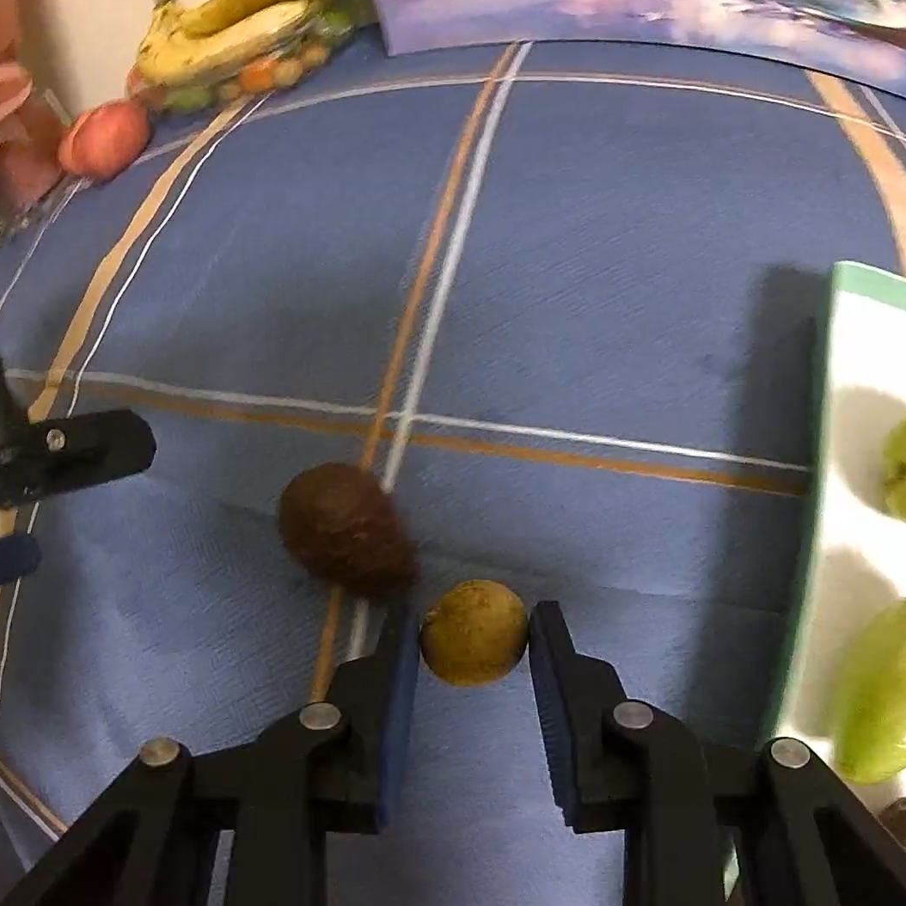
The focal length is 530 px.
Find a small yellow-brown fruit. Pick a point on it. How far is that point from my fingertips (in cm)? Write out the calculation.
Where the fingertips would meet: at (472, 626), depth ≈ 12.9 cm
Small yellow-brown fruit: at (472, 632), depth ≈ 11.7 cm
Ahead = object depth - fingertip depth = 11.7 - 12.9 = -1.2 cm
Right of the fingertips ≈ 0.0 cm
Down from the fingertips ≈ -0.2 cm
Straight-line distance = √(ahead² + right² + down²) = √((-1.2)² + 0.0² + (-0.2)²) = 1.2 cm
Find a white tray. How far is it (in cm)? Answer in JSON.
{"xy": [844, 425], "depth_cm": 13.7}
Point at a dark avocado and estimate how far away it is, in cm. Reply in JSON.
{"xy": [346, 534], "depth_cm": 13.5}
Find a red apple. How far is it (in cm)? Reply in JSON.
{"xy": [104, 138], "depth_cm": 29.1}
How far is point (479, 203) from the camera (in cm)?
20.1
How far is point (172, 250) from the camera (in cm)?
24.4
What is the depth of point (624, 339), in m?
0.166
